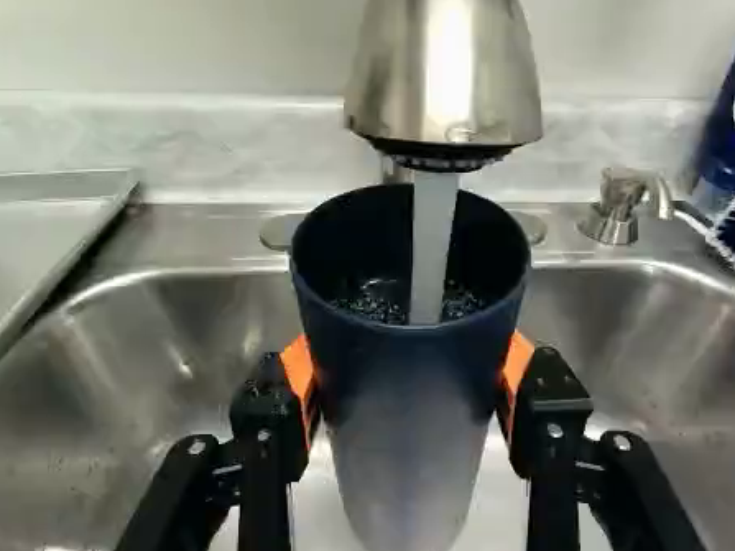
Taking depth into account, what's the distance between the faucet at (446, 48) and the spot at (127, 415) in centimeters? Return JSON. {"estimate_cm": 37.8}
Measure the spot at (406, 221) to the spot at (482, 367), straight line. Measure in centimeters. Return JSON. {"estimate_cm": 6.6}
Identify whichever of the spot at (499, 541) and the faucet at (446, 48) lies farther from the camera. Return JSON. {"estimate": "spot at (499, 541)"}
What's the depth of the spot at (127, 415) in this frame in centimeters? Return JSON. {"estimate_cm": 34.9}
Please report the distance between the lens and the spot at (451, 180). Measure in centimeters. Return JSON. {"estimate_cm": 10.4}
